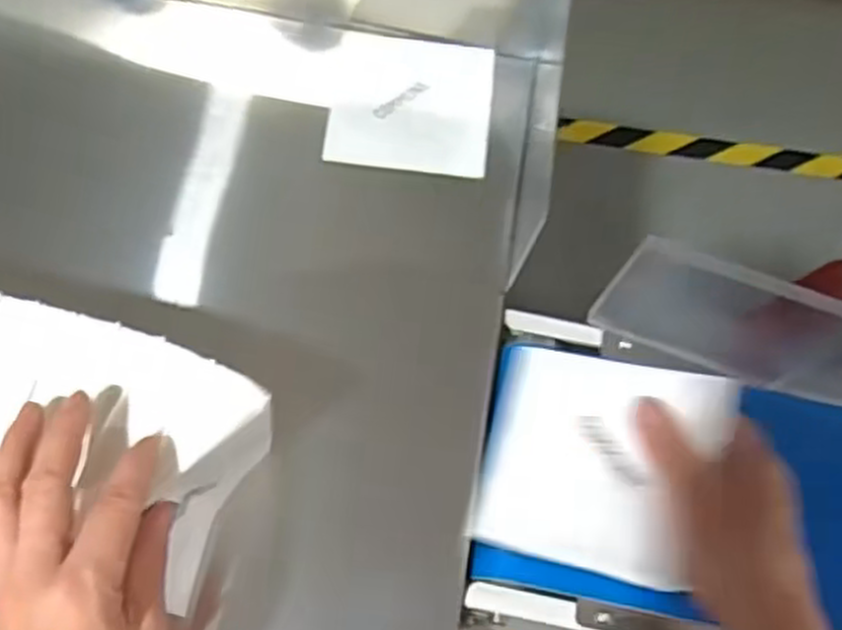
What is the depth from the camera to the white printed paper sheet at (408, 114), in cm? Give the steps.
Edges: (333, 97), (490, 115)
Real size across the line of sight: about 11.6 cm
Size in the image = sqrt((490 - 333)^2 + (115 - 97)^2) = 158 px
Focal length: about 790 px
Depth = focal length * real size / size in the image = 790 * 11.6 / 158 = 58.0 cm
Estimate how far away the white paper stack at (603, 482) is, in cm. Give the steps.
Edges: (496, 394), (729, 436)
Real size across the line of sight: about 13.5 cm
Size in the image = sqrt((729 - 496)^2 + (436 - 394)^2) = 237 px
Depth = focal length * real size / size in the image = 790 * 13.5 / 237 = 45.0 cm
